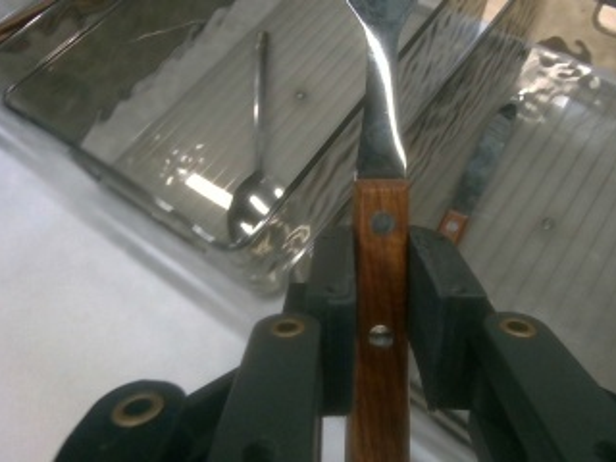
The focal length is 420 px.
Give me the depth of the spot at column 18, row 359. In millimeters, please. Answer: Looks like 237 millimeters.
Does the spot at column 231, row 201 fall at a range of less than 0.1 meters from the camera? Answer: No
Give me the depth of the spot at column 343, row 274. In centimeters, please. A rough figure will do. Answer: It's 8 centimeters away.
